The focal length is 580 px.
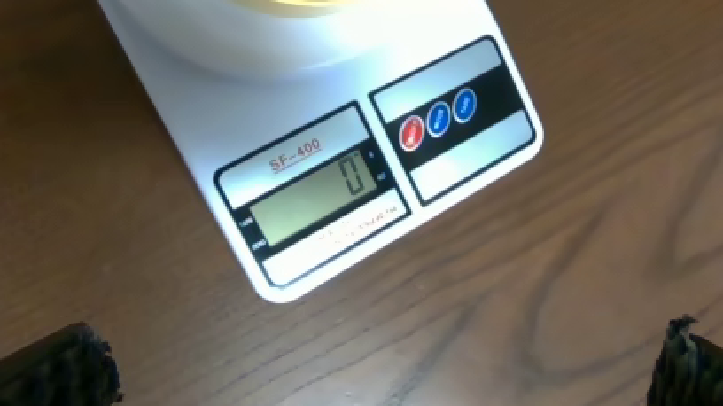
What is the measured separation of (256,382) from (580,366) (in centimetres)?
15.7

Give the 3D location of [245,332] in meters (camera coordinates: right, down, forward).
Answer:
(-0.049, 0.054, 0.250)

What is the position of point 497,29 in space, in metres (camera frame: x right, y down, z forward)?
(0.063, -0.081, 0.261)

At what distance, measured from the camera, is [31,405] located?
0.269ft

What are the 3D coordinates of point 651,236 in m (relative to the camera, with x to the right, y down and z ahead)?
(0.154, 0.018, 0.299)

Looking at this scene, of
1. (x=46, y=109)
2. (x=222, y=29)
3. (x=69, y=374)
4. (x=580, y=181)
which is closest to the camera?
(x=69, y=374)

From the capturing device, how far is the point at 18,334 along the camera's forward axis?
231mm

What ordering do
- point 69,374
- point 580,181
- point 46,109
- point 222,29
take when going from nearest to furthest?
point 69,374 < point 222,29 < point 46,109 < point 580,181

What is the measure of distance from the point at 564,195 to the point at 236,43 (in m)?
0.176

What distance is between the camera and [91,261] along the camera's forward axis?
23.7cm

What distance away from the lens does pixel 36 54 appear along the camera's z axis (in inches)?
9.30

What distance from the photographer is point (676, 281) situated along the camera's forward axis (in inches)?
11.84

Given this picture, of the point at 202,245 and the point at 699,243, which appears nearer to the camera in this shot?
the point at 202,245

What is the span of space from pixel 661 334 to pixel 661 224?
2.25 inches

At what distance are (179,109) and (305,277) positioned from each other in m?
0.084

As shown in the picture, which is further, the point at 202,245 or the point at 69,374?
the point at 202,245

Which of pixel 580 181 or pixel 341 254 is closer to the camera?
pixel 341 254

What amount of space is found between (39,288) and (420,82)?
6.92 inches

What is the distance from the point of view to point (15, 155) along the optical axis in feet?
0.764

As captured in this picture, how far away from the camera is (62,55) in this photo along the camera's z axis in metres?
0.238

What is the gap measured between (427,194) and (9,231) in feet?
0.556

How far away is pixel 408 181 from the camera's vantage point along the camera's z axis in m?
0.252

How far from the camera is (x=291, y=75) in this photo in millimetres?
231
